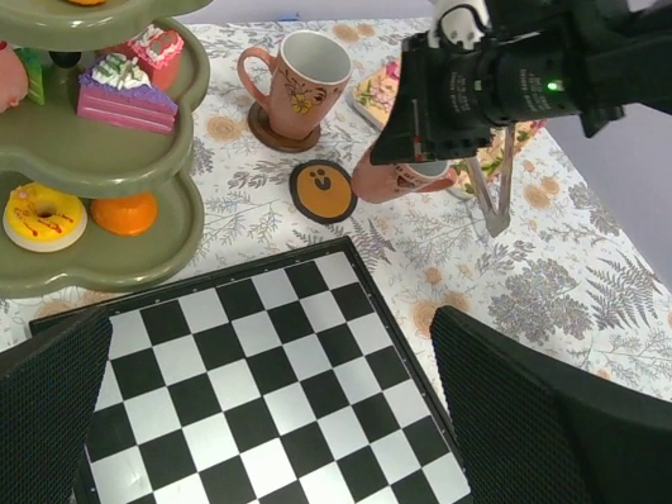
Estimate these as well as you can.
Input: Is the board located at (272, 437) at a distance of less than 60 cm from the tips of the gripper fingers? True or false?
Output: true
